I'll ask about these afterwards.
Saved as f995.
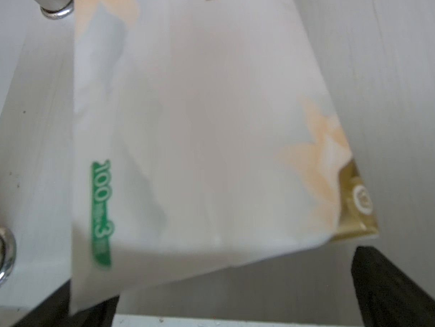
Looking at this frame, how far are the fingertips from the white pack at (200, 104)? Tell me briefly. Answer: Looks like 6.1 cm.
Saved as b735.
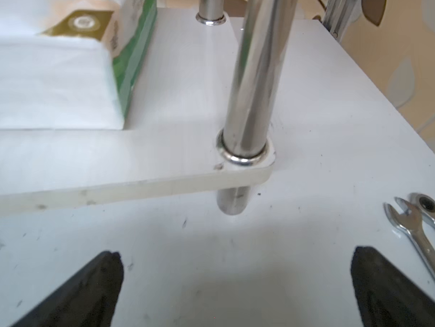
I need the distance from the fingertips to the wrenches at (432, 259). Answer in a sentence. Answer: That's about 17.6 cm.
